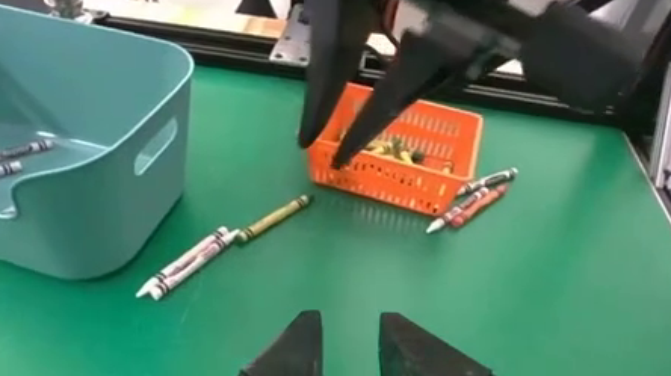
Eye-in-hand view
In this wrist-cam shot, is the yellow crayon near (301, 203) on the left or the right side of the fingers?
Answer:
left
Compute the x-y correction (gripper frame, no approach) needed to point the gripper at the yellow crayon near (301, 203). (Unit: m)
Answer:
0.017 meters left, 0.057 meters down
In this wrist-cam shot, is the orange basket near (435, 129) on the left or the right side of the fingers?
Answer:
right
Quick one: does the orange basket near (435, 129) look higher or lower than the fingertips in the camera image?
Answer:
higher
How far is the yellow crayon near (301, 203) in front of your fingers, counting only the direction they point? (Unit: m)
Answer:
0.332 meters
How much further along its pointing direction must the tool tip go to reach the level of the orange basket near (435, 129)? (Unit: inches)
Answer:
16.0 inches
